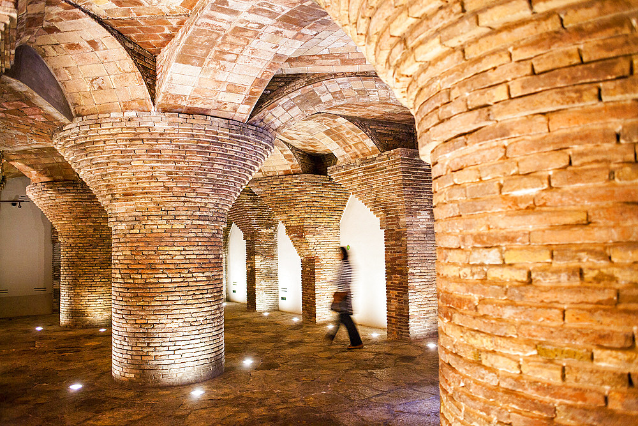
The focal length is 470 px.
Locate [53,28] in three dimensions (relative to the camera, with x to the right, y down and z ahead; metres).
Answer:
(-2.81, -1.95, 4.97)

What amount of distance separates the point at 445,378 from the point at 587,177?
1072 millimetres

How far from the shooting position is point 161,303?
6121 millimetres

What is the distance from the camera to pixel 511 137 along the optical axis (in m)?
1.76

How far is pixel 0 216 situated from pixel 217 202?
36.0ft

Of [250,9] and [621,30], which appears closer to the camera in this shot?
[621,30]

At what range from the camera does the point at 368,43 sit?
8.26 feet

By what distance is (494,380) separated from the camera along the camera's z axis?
180 cm

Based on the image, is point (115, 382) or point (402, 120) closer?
point (115, 382)

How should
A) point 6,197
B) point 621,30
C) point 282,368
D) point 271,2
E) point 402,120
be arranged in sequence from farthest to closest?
point 6,197, point 402,120, point 282,368, point 271,2, point 621,30

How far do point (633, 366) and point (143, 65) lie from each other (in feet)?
18.6

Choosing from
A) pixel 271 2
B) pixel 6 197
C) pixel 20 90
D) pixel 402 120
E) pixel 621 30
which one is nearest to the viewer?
pixel 621 30

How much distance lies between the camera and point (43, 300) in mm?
14344

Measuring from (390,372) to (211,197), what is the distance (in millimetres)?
3461

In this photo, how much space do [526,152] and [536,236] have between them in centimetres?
31

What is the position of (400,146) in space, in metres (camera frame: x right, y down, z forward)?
(1.53, -1.24, 8.77)

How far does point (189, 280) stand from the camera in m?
6.25

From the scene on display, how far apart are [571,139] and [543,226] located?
0.31 metres

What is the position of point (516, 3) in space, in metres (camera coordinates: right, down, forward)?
(0.72, -0.76, 1.71)

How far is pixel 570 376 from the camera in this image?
5.24 feet

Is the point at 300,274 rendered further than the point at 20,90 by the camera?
Yes

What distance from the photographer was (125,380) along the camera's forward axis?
6.24 meters

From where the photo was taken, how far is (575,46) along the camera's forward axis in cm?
161
